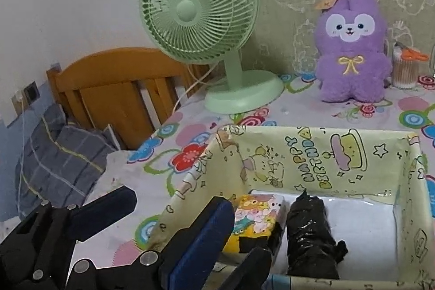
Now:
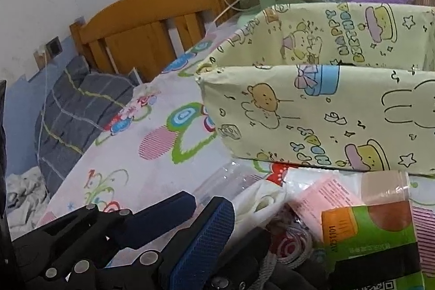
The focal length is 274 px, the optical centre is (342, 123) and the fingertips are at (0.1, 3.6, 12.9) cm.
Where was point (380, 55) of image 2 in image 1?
[348, 183]
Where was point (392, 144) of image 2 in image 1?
out of view
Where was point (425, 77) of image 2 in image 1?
out of view
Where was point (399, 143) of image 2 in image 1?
out of view
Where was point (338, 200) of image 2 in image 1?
out of view
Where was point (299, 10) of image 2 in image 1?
[256, 135]
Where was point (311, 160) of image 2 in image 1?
out of view
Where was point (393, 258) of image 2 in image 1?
out of view
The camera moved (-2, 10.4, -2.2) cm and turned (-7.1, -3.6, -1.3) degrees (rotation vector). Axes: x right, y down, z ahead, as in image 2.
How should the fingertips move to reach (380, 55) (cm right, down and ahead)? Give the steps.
Same point in image 1: (348, 183)
Lens distortion: small
Corrected for the turn = (348, 183) rotated by (7.1, 3.6, 1.3) degrees = (364, 149)
Disparity in y = 149 - 55 = 94 px
Pixels from centre = 149 - 123 = 26 px
Depth = (focal length * move down - pixels from centre * move ahead) / disparity = (274 * 10.4 - 26 * (-2.2)) / 94 = (2849.6 - (-57.2)) / 94 = 2906.8 / 94 = 30.9 cm
Right of the camera ≈ 4.4 cm
Down from the camera ≈ -7.9 cm
From the fingertips = (right, down, depth) - fingertips = (4.4, -7.9, 30.9) - (0.1, 3.6, 12.9) = (4.3, -11.5, 18.0) cm
Would closing now pinch that exact spot? no
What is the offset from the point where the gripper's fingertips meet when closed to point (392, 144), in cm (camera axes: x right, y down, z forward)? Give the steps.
Same point in image 1: out of view, so can't triangulate
Depth by eye ≈ 19.3 cm
Right of the camera = (x - centre x) * depth / focal length = (392 - 342) * 19.3 / 274 = 3.5 cm
Down from the camera = (y - centre y) * depth / focal length = (144 - 123) * 19.3 / 274 = 1.5 cm
From the fingertips = (right, down, depth) - fingertips = (3.5, 1.5, 19.3) - (0.1, 3.6, 12.9) = (3.4, -2.1, 6.4) cm
Would closing now pinch that exact spot? no
